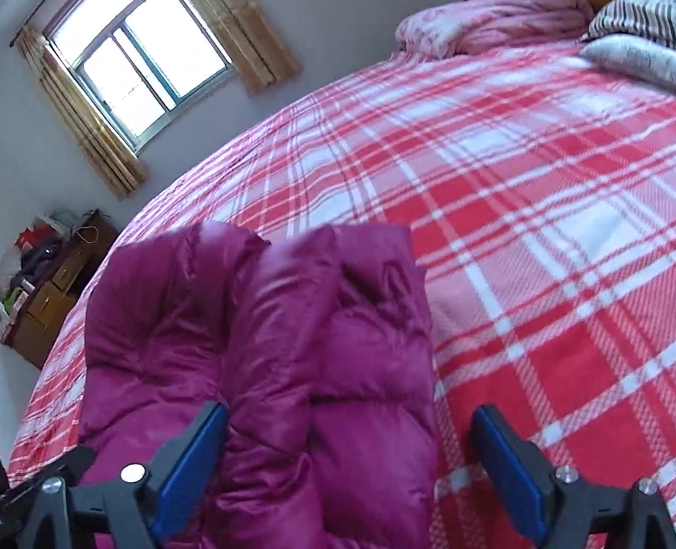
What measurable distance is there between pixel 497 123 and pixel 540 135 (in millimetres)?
56

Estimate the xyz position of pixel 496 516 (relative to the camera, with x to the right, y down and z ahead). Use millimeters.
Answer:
(53, 79, 77)

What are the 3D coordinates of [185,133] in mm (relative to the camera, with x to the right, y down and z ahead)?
(-997, -960, 1845)

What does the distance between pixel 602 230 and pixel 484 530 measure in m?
0.159

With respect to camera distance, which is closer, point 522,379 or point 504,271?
point 522,379

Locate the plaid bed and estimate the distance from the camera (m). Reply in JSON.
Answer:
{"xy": [596, 274], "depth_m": 0.120}

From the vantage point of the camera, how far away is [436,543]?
0.262ft

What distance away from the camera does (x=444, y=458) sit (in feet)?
0.335

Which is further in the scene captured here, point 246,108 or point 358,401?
point 246,108

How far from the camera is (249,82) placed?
1.655 meters

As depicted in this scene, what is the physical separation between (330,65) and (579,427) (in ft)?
6.739

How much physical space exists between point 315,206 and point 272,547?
0.940 feet

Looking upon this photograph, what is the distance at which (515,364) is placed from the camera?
11.4 centimetres

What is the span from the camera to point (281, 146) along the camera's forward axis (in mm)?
595

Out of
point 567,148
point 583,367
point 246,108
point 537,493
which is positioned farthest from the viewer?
point 246,108

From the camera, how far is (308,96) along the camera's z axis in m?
1.035

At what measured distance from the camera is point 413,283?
0.441 feet

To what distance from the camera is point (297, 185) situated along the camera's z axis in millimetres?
390
